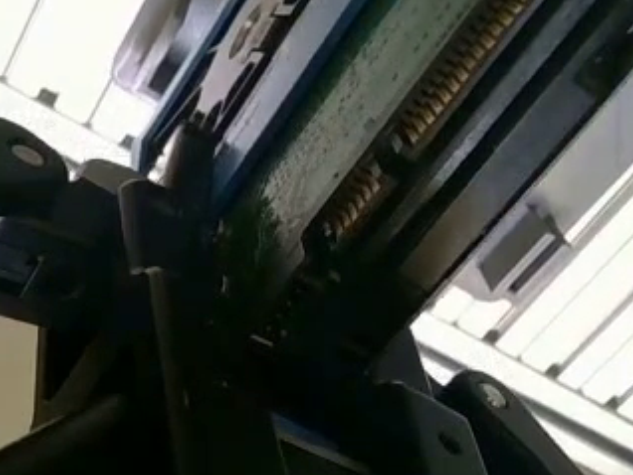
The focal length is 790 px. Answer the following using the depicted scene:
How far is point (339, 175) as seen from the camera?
10.9 centimetres

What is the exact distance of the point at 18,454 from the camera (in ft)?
0.24

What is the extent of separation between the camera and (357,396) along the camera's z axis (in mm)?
113

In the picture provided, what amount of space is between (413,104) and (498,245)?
0.847 ft

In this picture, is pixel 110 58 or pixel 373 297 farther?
pixel 110 58

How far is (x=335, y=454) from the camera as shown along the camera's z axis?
10.1 centimetres

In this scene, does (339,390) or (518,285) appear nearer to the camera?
(339,390)

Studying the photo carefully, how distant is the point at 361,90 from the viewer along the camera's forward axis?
0.376ft

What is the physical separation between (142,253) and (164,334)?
22mm

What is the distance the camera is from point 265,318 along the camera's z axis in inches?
4.43

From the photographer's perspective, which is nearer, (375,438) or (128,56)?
(375,438)

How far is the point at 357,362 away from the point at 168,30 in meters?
0.23

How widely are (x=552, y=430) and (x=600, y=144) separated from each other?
0.16m

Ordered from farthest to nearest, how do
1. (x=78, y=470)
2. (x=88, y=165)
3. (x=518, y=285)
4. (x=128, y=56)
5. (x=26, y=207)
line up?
(x=518, y=285), (x=128, y=56), (x=88, y=165), (x=26, y=207), (x=78, y=470)

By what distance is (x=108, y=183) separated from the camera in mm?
125

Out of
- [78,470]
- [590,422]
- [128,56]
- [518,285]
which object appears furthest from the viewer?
[590,422]

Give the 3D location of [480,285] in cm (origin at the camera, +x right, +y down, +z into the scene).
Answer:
(7.2, 2.1, 36.5)

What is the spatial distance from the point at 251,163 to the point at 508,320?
11.08 inches

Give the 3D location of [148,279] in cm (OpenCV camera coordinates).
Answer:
(-2.1, 0.5, 9.7)

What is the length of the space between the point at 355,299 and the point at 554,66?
0.04 m

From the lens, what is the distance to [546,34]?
0.318ft

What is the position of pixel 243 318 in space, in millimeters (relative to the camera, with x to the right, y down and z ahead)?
(-11, 12, 115)

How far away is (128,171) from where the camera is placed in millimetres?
131
